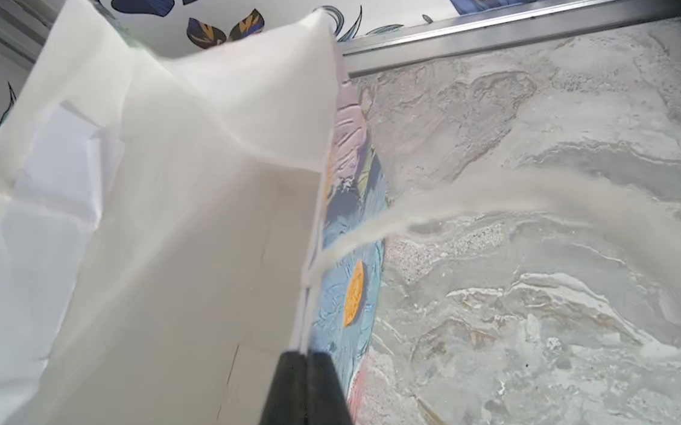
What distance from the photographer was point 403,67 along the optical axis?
0.396 meters

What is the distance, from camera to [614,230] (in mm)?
332

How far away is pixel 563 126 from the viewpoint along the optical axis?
1.164ft

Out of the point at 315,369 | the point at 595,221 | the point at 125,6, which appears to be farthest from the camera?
the point at 125,6

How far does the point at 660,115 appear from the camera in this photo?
0.343 m

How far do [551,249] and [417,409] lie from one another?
15.4 cm

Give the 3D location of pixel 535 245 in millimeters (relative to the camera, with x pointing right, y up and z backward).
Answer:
(152, -21, -341)

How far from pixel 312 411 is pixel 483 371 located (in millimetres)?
284

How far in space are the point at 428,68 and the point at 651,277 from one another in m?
0.233

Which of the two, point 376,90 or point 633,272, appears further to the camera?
point 376,90

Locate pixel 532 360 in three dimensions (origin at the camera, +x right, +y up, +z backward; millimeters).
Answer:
(138, -98, -326)

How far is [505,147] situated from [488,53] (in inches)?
3.63

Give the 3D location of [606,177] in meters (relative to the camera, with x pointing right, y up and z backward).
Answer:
(0.211, 0.029, -0.341)

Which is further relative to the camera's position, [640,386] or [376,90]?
[376,90]

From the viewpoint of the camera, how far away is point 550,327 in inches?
12.92

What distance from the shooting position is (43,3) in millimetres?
335

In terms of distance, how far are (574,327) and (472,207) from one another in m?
0.105

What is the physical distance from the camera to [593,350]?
321 millimetres

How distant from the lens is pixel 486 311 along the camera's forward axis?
0.338 metres

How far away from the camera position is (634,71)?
1.158 ft

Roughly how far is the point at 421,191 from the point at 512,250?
0.083 meters

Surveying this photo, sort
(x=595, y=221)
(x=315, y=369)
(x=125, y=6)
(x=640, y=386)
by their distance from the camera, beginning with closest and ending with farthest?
(x=315, y=369) < (x=640, y=386) < (x=595, y=221) < (x=125, y=6)
